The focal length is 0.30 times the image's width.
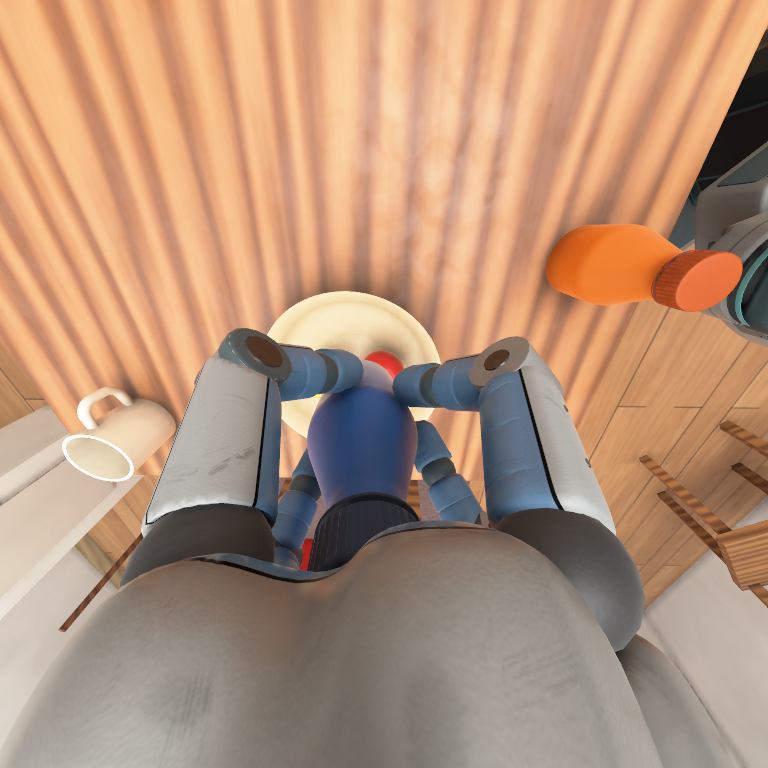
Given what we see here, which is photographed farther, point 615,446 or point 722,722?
point 722,722

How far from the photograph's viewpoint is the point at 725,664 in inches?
68.61

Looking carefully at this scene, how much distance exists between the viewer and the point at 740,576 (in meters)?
1.140

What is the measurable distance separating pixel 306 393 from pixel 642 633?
357.9 cm

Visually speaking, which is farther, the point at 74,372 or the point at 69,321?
the point at 74,372

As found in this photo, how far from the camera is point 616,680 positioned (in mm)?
26

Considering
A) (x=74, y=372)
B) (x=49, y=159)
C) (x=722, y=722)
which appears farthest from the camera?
(x=722, y=722)

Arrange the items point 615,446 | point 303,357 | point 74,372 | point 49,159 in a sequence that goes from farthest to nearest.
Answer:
point 615,446 > point 74,372 > point 49,159 > point 303,357

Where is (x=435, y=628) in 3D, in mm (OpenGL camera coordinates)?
(5, -22, -24)

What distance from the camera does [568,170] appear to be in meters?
0.253

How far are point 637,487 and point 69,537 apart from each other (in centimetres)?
282.4

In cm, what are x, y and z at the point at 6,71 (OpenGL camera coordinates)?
(-31.8, 26.3, -22.8)

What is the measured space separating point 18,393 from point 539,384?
86.28 inches

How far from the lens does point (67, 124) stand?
244mm

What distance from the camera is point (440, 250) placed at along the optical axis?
0.289 m

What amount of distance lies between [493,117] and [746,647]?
312.6 centimetres

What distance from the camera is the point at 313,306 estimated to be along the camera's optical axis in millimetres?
286

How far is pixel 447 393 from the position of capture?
0.103 m

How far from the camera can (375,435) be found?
4.16 inches

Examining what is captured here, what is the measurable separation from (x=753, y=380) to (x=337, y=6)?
1.951 m

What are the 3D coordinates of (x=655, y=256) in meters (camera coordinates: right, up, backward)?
(0.193, 0.091, -0.192)

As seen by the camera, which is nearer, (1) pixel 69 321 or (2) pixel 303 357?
(2) pixel 303 357

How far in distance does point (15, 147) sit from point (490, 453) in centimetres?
47.8
